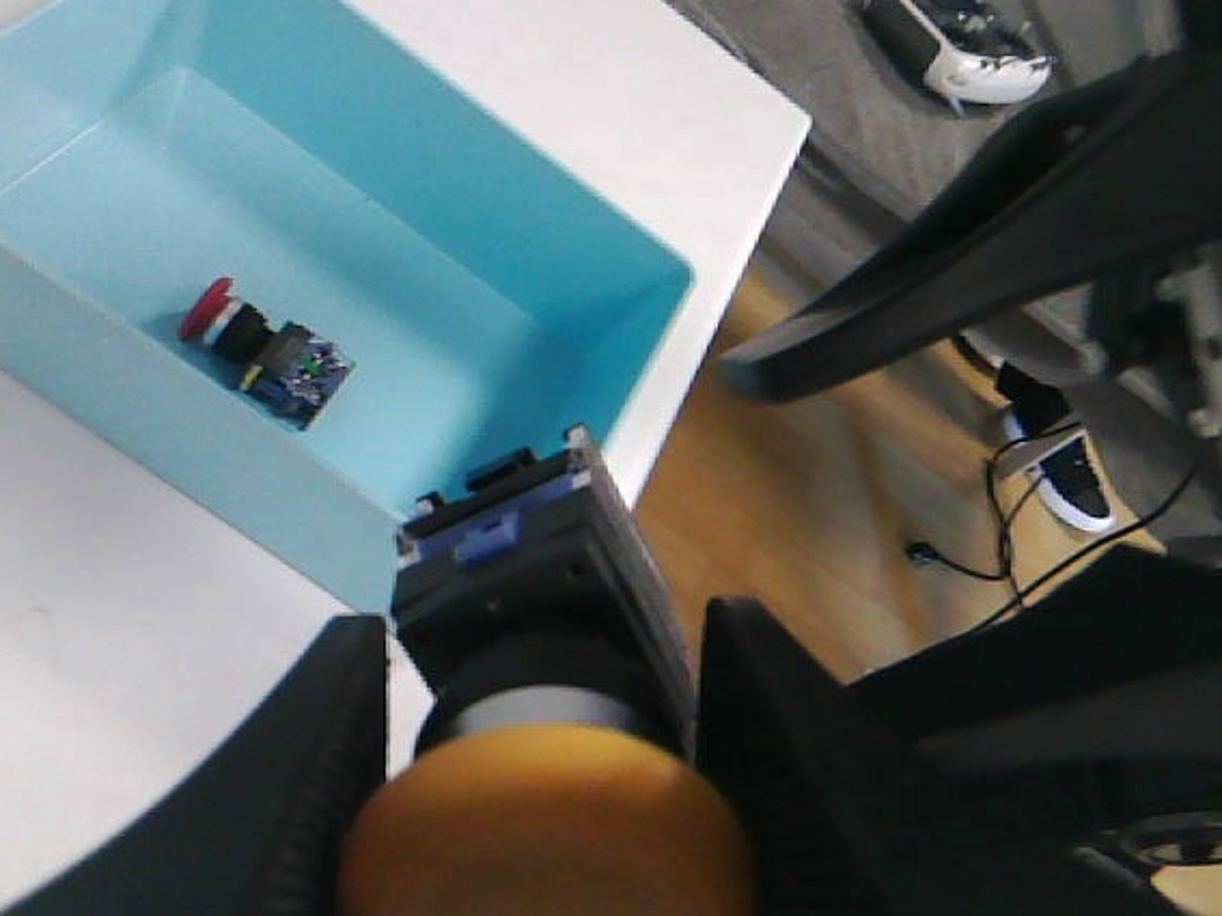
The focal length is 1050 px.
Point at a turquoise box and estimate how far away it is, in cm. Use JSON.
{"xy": [192, 121], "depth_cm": 57.0}
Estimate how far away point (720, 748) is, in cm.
10.6
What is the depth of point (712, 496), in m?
1.92
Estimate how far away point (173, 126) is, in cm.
56.1
